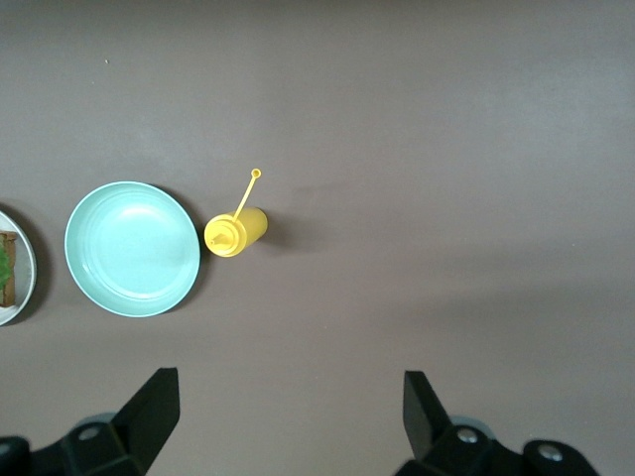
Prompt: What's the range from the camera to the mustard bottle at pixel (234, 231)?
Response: About 41.4 centimetres

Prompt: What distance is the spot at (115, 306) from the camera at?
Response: About 56.8 centimetres

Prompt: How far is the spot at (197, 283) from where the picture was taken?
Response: About 57.7 centimetres

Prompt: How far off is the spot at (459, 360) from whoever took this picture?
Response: About 58.0 centimetres

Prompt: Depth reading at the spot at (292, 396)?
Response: About 59.8 centimetres

